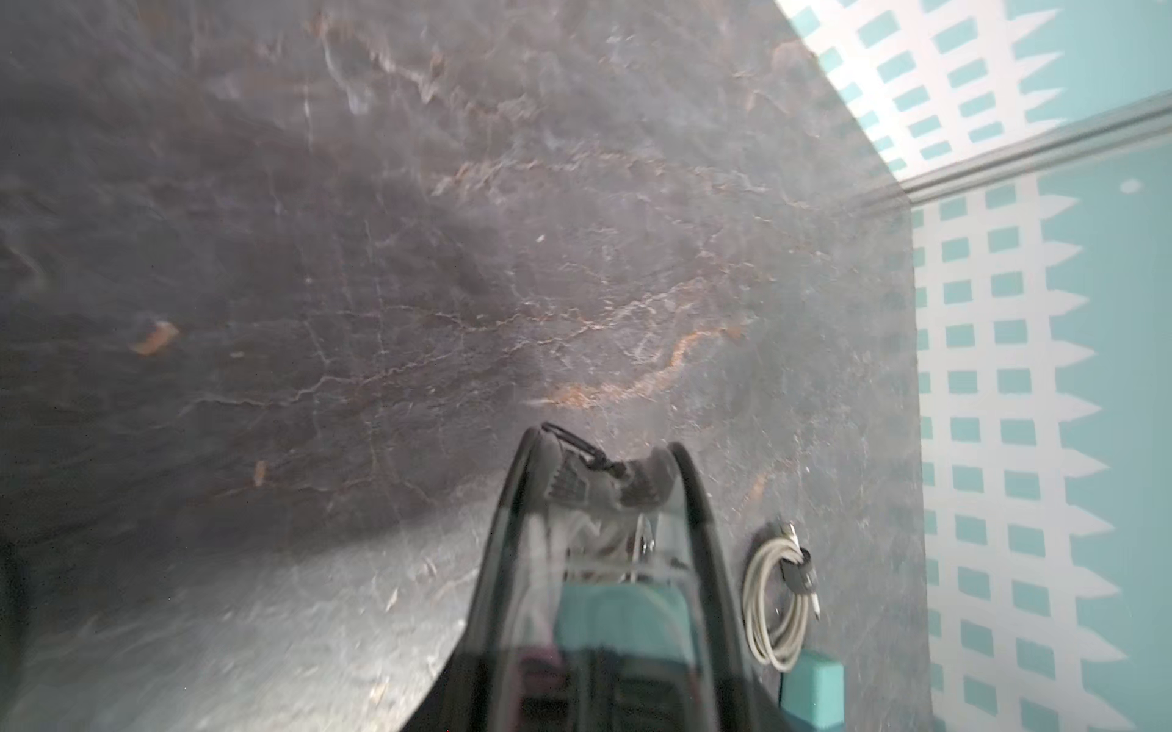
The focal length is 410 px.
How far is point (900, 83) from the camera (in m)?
0.466
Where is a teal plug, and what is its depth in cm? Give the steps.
Position in the image: (815, 682)
Edges: (781, 689), (844, 689)
Span in pixels = 844 - 781 = 63 px
True span ~ 4.3 cm
Depth = focal length * true span / span in pixels = 410 * 4.3 / 63 = 28.0 cm
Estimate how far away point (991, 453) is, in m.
0.528
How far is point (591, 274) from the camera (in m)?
0.193
